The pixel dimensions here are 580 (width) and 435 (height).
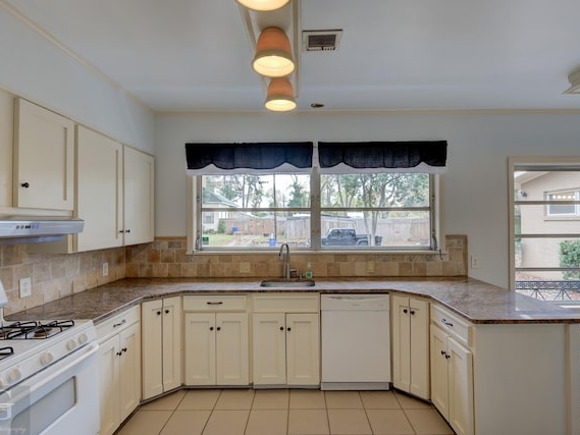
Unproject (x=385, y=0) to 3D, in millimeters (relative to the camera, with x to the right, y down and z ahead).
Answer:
(501, -1132, 1741)

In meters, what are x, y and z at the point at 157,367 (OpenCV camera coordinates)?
(-1.06, 1.20, 2.71)

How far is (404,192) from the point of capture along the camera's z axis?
3491 millimetres

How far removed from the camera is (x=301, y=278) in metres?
3.33

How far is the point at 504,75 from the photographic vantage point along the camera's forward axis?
8.52ft

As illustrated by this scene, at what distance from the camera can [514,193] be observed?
11.2 feet

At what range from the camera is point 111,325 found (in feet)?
7.32

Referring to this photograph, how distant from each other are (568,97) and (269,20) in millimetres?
2983

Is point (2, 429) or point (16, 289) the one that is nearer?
point (2, 429)

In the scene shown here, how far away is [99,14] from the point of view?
1.89 m

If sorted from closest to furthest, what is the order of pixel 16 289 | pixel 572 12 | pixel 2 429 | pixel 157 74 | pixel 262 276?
pixel 2 429
pixel 572 12
pixel 16 289
pixel 157 74
pixel 262 276

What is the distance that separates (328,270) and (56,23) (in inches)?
110

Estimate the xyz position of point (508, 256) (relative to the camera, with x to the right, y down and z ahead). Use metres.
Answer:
(2.22, 0.40, 3.37)

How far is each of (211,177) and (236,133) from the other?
54 centimetres

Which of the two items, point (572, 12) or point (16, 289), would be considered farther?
point (16, 289)

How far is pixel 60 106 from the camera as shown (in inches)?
86.9

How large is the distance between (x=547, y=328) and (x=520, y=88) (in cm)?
204

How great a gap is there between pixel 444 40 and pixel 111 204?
2.67 m

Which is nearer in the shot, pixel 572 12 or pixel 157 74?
pixel 572 12

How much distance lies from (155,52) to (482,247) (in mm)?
3375

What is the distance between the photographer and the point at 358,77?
265 cm

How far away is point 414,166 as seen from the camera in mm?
3343

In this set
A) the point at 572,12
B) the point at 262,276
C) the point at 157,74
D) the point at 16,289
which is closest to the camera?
the point at 572,12
